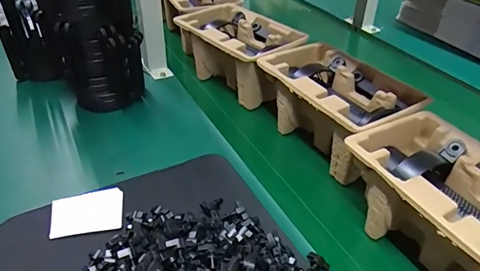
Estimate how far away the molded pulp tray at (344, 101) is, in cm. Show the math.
Opposite edges: (256, 61), (430, 101)
Physical size ≈ 27.0 cm
Size in pixels = sqrt((430 - 256)^2 + (101 - 61)^2) = 179 px
Focal length ≈ 400 px
Distance = focal length * physical size / size in pixels = 400 * 27.0 / 179 = 60.3 cm
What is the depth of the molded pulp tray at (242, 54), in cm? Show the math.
Opposite edges: (173, 18), (307, 38)
Physical size ≈ 25.6 cm
Size in pixels = sqrt((307 - 173)^2 + (38 - 18)^2) = 135 px
Distance = focal length * physical size / size in pixels = 400 * 25.6 / 135 = 75.9 cm
